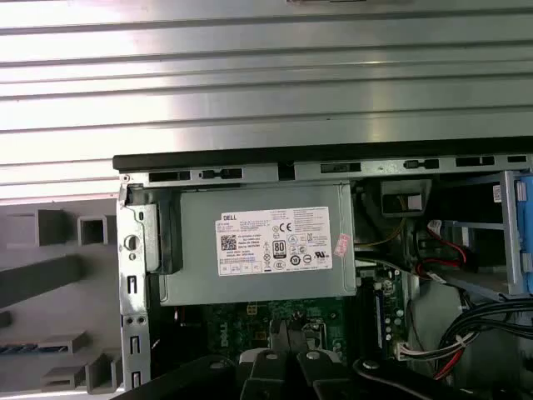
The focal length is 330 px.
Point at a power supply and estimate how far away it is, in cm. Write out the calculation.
Pixel: (258, 242)
Opposite edges: (182, 247), (343, 238)
Apparent size = √((343 - 182)² + (247 - 238)²) = 161 px
Physical size ≈ 10.9 cm
Depth = focal length × physical size / apparent size = 330 × 10.9 / 161 = 22.3 cm
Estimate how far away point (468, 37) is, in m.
0.39
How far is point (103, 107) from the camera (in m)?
0.38
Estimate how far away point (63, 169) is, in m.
0.38
